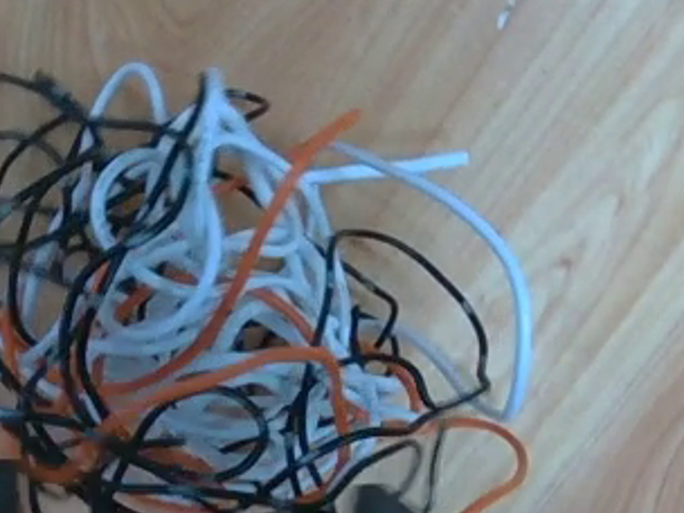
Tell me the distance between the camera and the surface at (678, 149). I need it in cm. 20.1 centimetres
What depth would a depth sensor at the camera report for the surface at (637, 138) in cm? 20.0 centimetres
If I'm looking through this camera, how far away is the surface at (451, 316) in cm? 20.5 centimetres
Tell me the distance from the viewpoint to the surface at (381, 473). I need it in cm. 21.2 centimetres
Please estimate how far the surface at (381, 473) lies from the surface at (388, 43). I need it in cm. 8.9 centimetres
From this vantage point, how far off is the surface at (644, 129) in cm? 19.9 centimetres
